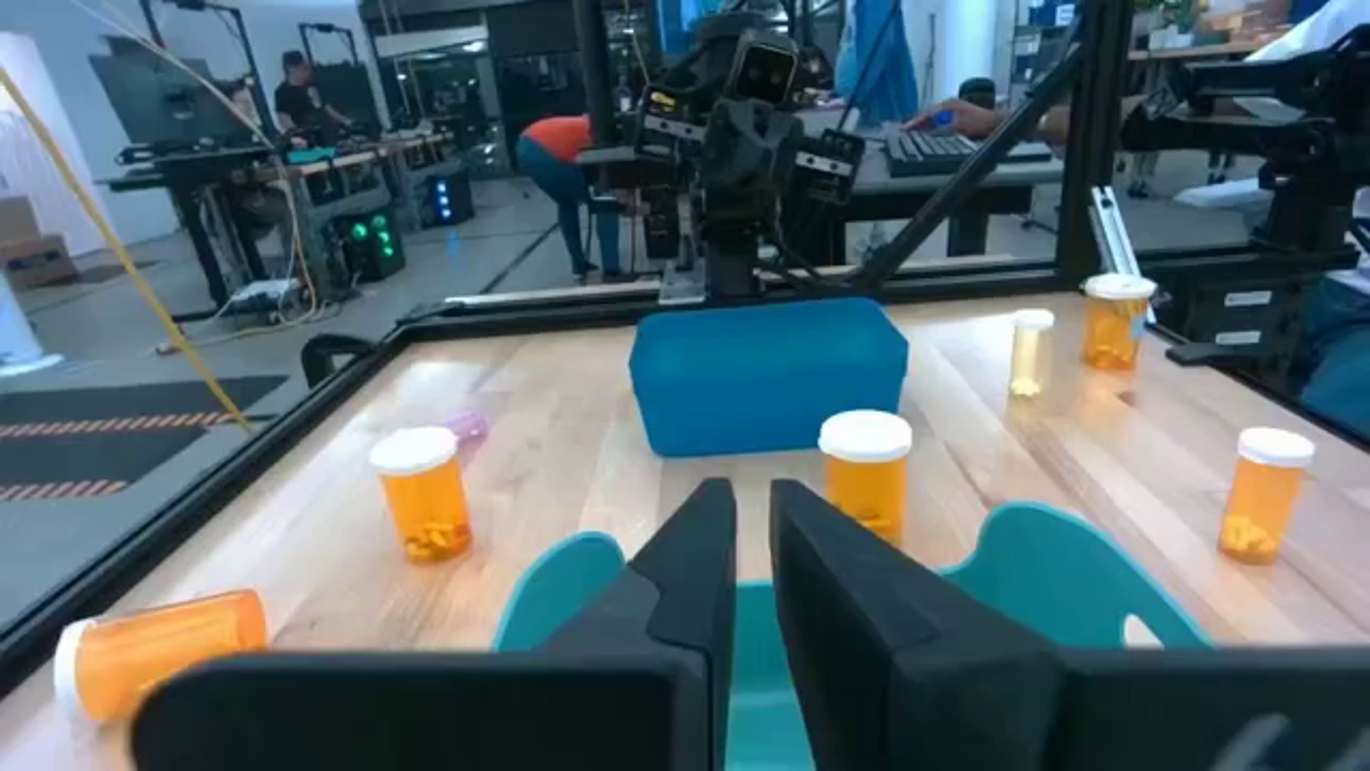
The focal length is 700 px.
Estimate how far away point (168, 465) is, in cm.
243.5
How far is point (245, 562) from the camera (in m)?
0.403
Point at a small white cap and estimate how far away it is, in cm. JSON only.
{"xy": [1268, 446], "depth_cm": 30.8}
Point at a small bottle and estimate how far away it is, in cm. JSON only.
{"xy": [1030, 367], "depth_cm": 49.9}
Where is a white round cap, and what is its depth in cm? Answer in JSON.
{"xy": [412, 450], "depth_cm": 37.3}
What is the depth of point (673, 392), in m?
0.446
